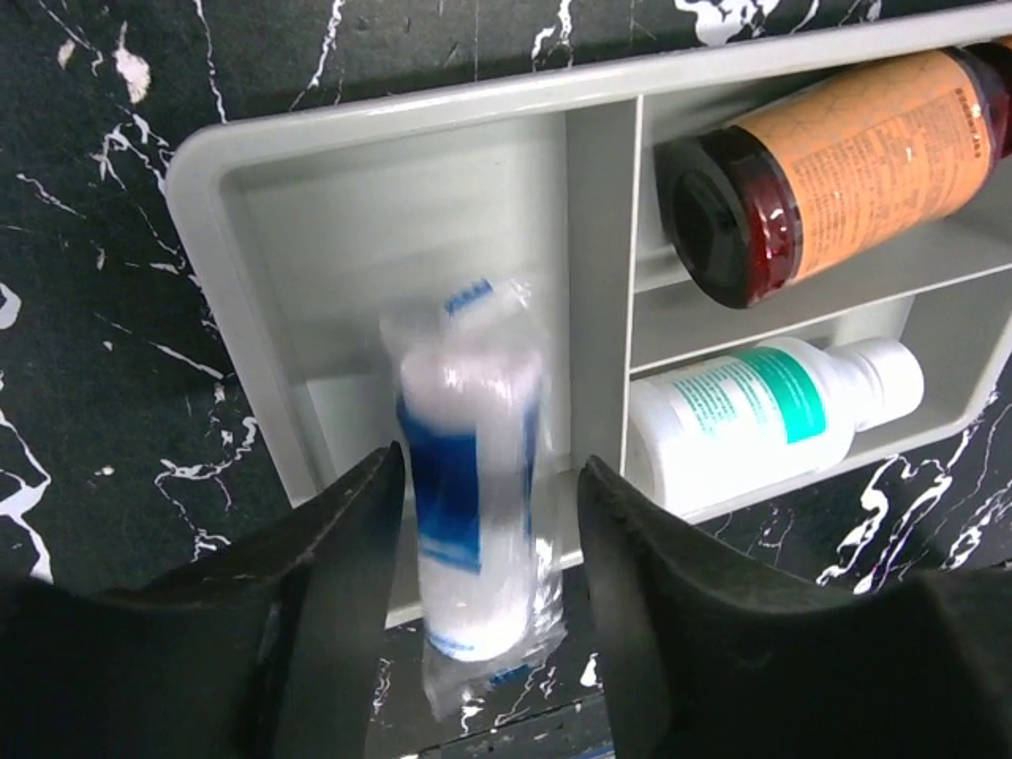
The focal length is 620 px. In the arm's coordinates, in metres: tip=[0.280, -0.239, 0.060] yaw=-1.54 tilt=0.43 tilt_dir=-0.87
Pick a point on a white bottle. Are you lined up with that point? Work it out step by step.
White bottle: pixel (739, 422)
Going straight down, the gripper lands at: (487, 462)
Offset right in the image: about 0.077 m
Offset up in the image: about -0.009 m (measured parallel to the ground, though from here the point appears above the landing spot)
Image right, in the arm's axes = (cos(yaw), sin(yaw)) = (cos(-1.54), sin(-1.54)) = (0.031, -1.000)
Image up, in the arm's axes = (-sin(yaw), cos(yaw)) = (1.000, 0.031)
Move = offset right * image right + offset up * image up = 0.077 * (0.031, -1.000) + (-0.009) * (1.000, 0.031) = (-0.007, -0.077) m
Goal = tip + move = (0.280, -0.239) + (-0.007, -0.077) = (0.273, -0.316) m
Distance to move = sqrt((-0.007)^2 + (-0.077)^2) = 0.077 m
Lined up (within 0.02 m)? 0.077 >= 0.02, so no
